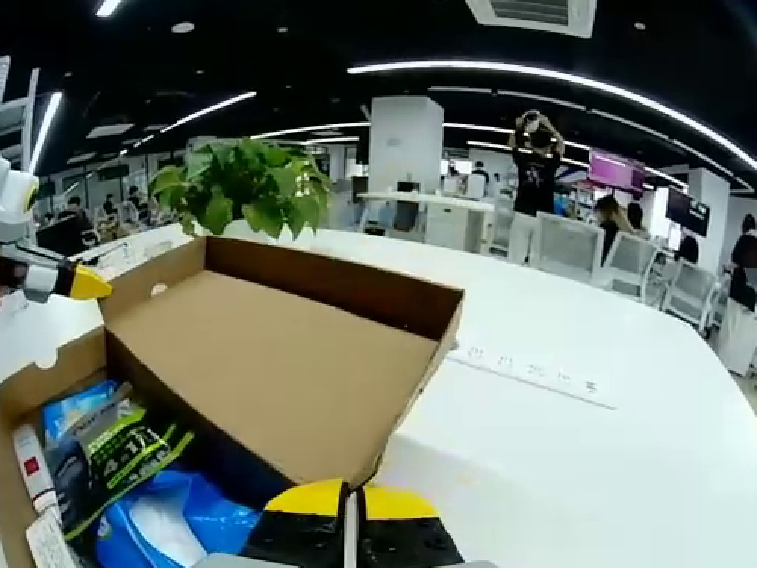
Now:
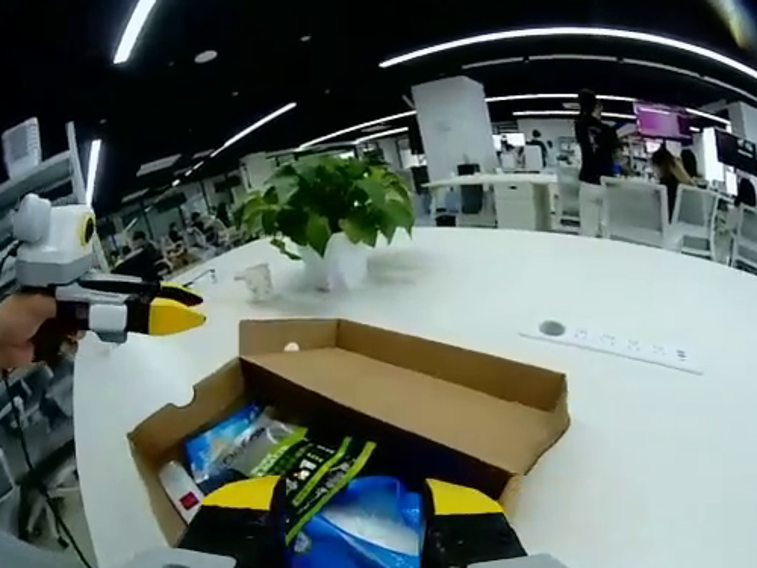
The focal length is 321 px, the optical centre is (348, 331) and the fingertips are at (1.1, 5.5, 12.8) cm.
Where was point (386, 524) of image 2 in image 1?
[172, 526]
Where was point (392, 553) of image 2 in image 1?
[165, 558]
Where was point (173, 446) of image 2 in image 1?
[32, 409]
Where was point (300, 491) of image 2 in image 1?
[117, 474]
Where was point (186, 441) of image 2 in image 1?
[45, 406]
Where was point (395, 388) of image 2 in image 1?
[228, 365]
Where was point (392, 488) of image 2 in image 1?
[187, 487]
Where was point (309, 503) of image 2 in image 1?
[119, 488]
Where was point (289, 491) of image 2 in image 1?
[109, 472]
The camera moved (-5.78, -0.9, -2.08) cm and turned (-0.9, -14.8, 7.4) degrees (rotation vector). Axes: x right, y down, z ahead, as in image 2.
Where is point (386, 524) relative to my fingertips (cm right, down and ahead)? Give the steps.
Match in image 1: (172, 526)
Lens distortion: too large to triangulate
Estimated depth ≈ 15.3 cm
Right of the camera ≈ 2.1 cm
Down from the camera ≈ 10.7 cm
Offset = (right, down, depth) - fingertips = (2.1, 10.7, 15.3) - (1.1, 5.5, 12.8) = (1.0, 5.2, 2.5) cm
Between the fingers? no
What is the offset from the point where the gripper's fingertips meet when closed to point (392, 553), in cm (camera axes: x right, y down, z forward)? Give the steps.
Match in image 1: (165, 558)
Lens distortion: too large to triangulate
Estimated depth ≈ 13.5 cm
Right of the camera ≈ 2.3 cm
Down from the camera ≈ 11.4 cm
Offset = (right, down, depth) - fingertips = (2.3, 11.4, 13.5) - (1.1, 5.5, 12.8) = (1.2, 5.9, 0.7) cm
Between the fingers? no
